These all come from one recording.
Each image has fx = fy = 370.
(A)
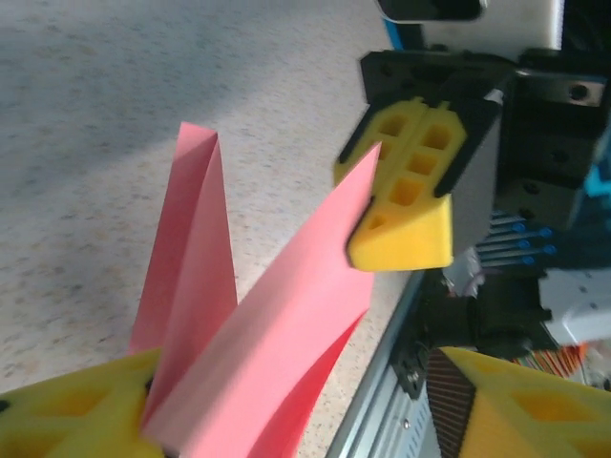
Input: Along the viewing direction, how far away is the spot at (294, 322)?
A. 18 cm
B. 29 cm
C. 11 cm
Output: C. 11 cm
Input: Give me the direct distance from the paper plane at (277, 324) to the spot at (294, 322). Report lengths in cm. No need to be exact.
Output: 1 cm
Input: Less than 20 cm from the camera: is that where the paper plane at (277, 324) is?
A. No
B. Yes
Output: B. Yes
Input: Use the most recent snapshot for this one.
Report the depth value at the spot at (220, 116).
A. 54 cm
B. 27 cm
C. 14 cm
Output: B. 27 cm
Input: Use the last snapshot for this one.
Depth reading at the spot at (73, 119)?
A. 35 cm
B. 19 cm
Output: B. 19 cm
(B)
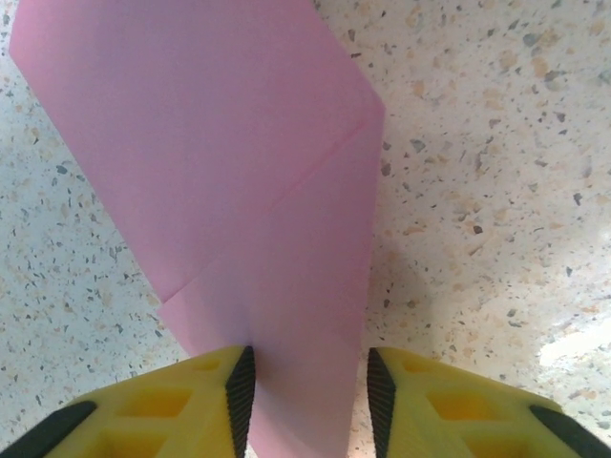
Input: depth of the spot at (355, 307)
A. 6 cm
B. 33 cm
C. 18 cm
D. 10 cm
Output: D. 10 cm
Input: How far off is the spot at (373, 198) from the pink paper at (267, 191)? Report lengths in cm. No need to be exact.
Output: 3 cm
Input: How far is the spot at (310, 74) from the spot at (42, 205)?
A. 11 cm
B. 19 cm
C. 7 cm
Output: A. 11 cm
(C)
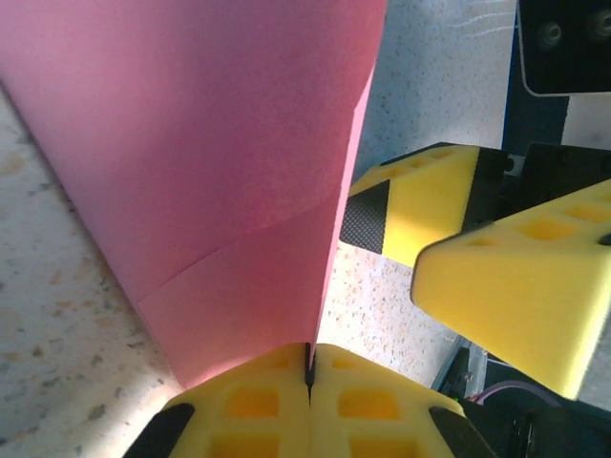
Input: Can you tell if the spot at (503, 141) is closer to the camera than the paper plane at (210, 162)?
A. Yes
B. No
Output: B. No
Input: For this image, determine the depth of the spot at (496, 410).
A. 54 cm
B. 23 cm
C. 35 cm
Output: C. 35 cm
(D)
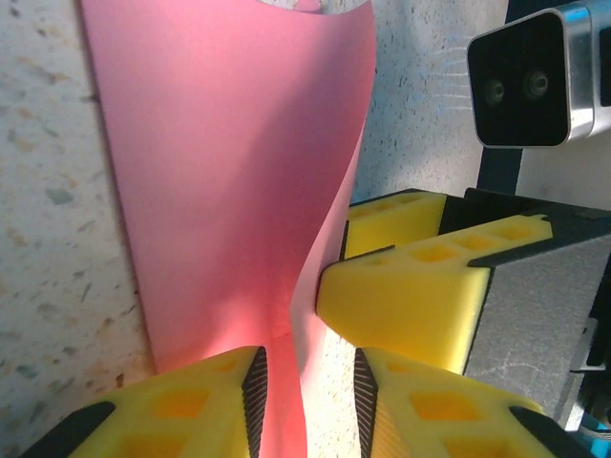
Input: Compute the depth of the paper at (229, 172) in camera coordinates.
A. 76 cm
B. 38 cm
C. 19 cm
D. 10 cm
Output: D. 10 cm
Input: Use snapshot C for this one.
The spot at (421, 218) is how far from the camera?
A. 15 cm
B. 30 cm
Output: A. 15 cm
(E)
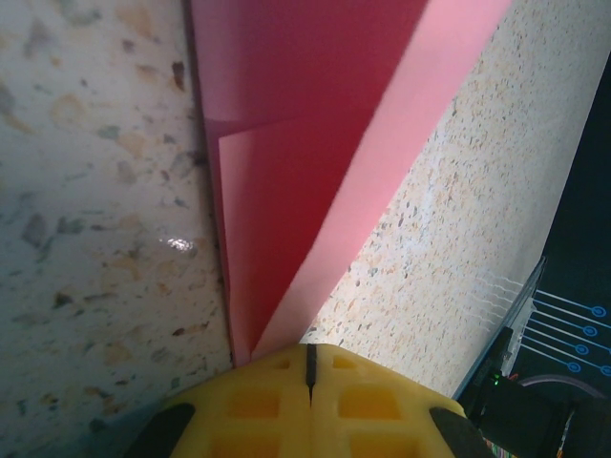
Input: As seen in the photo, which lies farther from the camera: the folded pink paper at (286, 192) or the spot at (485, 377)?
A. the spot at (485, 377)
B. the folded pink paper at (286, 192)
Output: A. the spot at (485, 377)
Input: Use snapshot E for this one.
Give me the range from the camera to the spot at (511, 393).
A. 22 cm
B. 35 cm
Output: B. 35 cm
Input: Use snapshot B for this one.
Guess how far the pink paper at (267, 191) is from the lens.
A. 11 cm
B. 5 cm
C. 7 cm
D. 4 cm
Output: A. 11 cm
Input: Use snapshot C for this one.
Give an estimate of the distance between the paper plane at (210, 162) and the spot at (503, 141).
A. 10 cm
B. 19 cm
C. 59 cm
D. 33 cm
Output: C. 59 cm
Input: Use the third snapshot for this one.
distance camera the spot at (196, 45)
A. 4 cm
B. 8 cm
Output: B. 8 cm
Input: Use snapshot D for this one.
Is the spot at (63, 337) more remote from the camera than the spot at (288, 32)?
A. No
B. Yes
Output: A. No
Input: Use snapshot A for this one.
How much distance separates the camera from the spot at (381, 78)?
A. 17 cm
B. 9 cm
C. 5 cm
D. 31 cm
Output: A. 17 cm
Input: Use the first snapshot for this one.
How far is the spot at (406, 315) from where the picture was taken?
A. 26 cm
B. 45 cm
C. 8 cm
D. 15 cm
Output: B. 45 cm
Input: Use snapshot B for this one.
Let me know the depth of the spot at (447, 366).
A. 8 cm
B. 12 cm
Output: A. 8 cm
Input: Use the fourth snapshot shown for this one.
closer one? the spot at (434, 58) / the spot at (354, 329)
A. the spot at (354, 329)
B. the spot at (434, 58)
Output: A. the spot at (354, 329)
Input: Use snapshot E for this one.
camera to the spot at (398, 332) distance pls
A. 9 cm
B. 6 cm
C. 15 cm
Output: C. 15 cm
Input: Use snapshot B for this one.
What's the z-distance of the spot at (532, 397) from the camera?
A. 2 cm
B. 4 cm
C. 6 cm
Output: C. 6 cm
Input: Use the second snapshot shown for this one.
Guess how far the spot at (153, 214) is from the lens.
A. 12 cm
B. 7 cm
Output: A. 12 cm
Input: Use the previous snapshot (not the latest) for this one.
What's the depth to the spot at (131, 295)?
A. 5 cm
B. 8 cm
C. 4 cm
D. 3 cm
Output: B. 8 cm
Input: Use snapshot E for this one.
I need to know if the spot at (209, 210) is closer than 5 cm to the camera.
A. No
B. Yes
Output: A. No
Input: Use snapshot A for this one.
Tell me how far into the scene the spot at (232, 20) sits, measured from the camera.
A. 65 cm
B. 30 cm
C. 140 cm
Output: B. 30 cm
